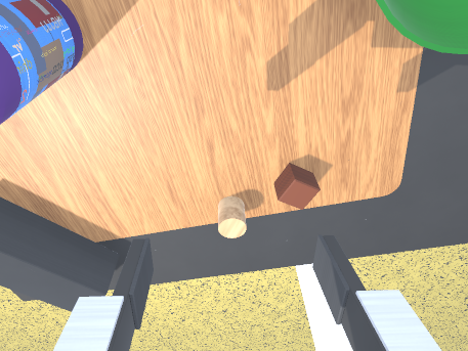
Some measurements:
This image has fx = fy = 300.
Operator: Up-down offset from the TCP line to the block located at (27, 254), per the wrist camera? In cm, please.
Robot: 8.5 centimeters down
Operator: Up-down offset from the TCP line to the point at (94, 66), per the wrist camera? In cm, please.
Robot: 7.5 centimeters up
Operator: Up-down offset from the TCP line to the point at (235, 262), per the wrist camera? In cm, please.
Robot: 14.7 centimeters down
Operator: How far ahead of your fingertips is the block located at (27, 254), counting only the way the gripper faces? In cm, please.
Robot: 9.8 centimeters
